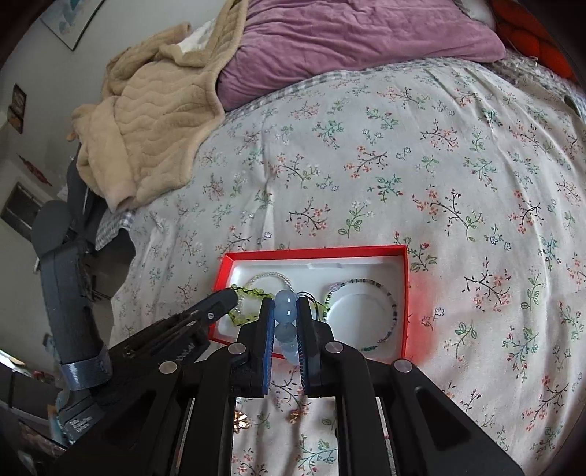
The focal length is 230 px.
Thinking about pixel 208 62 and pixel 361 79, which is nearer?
pixel 361 79

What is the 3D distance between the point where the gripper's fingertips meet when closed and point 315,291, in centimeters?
6.9

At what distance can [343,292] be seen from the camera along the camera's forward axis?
181 millimetres

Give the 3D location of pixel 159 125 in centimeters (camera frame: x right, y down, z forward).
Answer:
(-36.7, -35.3, 50.5)

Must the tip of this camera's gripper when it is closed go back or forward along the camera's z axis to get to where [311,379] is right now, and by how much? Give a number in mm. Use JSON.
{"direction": "back", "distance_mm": 64}

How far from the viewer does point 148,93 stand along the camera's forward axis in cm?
55.2

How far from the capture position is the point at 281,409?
180mm

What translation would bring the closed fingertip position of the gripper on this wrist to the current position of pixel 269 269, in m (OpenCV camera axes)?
(-0.018, -0.014, 0.094)

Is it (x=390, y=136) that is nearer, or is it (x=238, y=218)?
(x=390, y=136)

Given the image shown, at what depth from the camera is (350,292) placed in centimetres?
17.9

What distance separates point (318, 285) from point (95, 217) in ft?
4.492

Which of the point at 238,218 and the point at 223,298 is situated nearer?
the point at 223,298

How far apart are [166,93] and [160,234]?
494mm

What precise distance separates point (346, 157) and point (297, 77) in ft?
1.048

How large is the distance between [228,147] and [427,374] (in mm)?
459

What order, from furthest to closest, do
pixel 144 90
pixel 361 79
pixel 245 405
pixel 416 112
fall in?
pixel 144 90
pixel 361 79
pixel 416 112
pixel 245 405

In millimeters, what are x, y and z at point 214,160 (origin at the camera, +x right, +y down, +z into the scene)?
(-145, -174, 409)

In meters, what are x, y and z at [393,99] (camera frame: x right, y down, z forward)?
(0.161, -0.224, 0.257)

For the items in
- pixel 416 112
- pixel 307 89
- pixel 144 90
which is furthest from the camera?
pixel 144 90

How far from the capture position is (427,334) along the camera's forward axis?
15.5 cm

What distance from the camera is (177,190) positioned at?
45.5cm

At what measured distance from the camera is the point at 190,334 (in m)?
0.127

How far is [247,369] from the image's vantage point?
0.068m

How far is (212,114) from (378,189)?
0.506 meters

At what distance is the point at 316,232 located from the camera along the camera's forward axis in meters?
0.259

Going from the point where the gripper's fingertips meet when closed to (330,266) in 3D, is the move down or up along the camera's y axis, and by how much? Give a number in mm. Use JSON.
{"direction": "up", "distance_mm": 20}

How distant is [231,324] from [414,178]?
0.256 m
